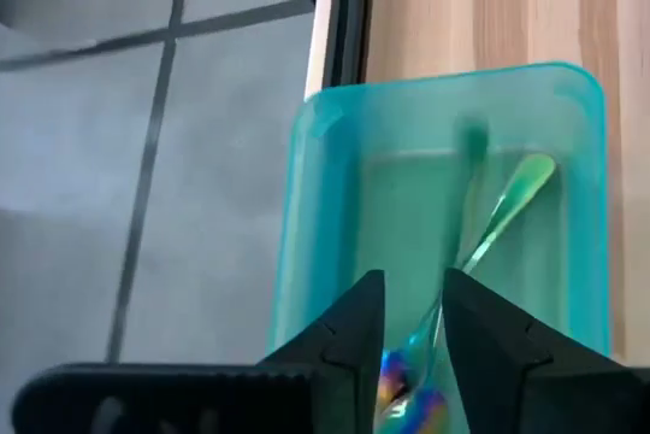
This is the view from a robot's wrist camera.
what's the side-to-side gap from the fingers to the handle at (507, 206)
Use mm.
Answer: Right: 51mm
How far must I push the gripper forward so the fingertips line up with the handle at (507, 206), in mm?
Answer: 87mm
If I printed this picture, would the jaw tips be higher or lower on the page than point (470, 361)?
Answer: Higher
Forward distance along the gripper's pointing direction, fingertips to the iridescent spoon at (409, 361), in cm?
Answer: 6.2cm
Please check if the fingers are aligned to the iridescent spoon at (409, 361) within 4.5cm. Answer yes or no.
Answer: No
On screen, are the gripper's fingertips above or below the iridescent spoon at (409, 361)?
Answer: Above
